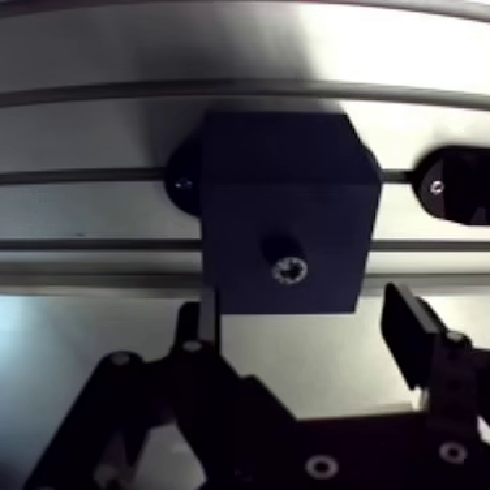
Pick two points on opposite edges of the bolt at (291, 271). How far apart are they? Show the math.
Physical span ≈ 1.5 cm
Edge pixels: (271, 271), (306, 271)
Span in pixels = 306 − 271 = 35 px
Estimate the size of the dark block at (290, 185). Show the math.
Physical span ≈ 9.8 cm
Edge pixels: (290, 114), (290, 313)
Span in pixels = 313 − 114 = 199 px
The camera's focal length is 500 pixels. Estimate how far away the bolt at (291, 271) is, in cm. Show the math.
Distance = focal length × physical span ÷ span in pixels = 500 × 1.5 ÷ 35 = 21.4 cm
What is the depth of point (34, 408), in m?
0.414
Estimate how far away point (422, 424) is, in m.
0.095
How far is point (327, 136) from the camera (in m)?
0.227
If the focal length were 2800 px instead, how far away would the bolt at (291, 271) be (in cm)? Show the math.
Distance = focal length × physical span ÷ span in pixels = 2800 × 1.5 ÷ 35 = 120.0 cm
